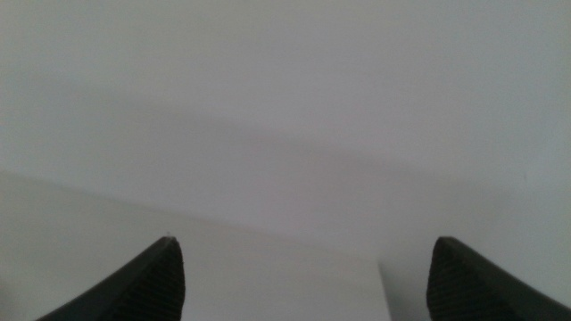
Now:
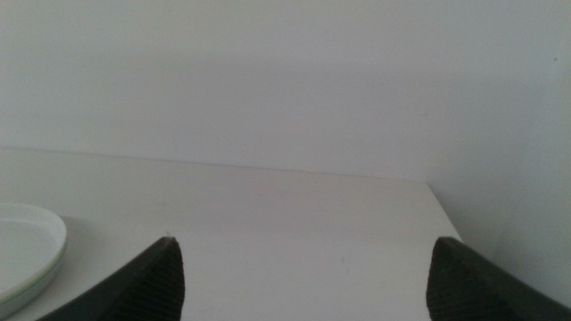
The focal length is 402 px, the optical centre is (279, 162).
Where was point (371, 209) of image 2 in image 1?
[316, 297]
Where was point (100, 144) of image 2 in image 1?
[47, 173]
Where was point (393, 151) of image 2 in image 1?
[349, 230]
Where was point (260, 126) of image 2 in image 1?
[220, 184]
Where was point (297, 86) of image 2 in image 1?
[265, 155]
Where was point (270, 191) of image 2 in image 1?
[219, 259]
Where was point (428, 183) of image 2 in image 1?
[378, 264]
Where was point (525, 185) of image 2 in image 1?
hidden
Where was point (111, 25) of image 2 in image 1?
[74, 59]
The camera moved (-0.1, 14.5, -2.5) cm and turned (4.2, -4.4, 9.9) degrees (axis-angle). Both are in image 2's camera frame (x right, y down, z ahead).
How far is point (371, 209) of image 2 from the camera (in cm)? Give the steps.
Match in image 1: (316, 297)
Lens distortion: small
With the camera's turn undone = (316, 297) rotated by (-4.2, 4.4, -9.9) degrees = (375, 321)
Disparity in y = 321 - 209 = 112 px
Pixels from centre = 321 - 162 = 159 px
Depth = (focal length * move down - pixels from centre * move ahead) / disparity = (402 * 14.5 - 159 * (-2.5)) / 112 = (5829 - (-397.5)) / 112 = 6226.5 / 112 = 55.6 cm
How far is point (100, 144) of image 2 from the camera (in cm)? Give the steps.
Match in image 1: (47, 173)
Lens distortion: small
With the camera's turn undone = (47, 173) rotated by (-4.2, 4.4, -9.9) degrees = (92, 237)
Disparity in y = 237 - 144 = 93 px
Pixels from centre = 237 - 162 = 75 px
Depth = (focal length * move down - pixels from centre * move ahead) / disparity = (402 * 14.5 - 75 * (-2.5)) / 93 = (5829 - (-187.5)) / 93 = 6016.5 / 93 = 64.7 cm
